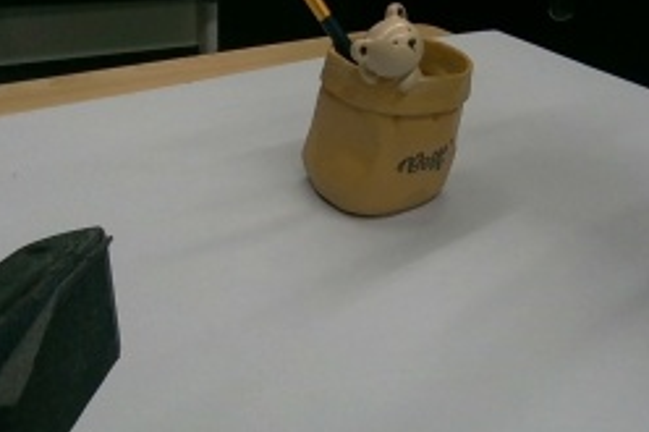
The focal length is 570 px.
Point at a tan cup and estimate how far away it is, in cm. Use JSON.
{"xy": [383, 134], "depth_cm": 27.9}
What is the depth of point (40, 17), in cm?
151.0
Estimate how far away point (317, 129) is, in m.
0.303
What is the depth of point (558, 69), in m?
0.559
